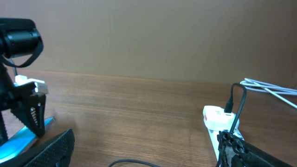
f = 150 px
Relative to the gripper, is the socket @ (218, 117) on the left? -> no
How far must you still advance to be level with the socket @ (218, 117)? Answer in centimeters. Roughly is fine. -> 19
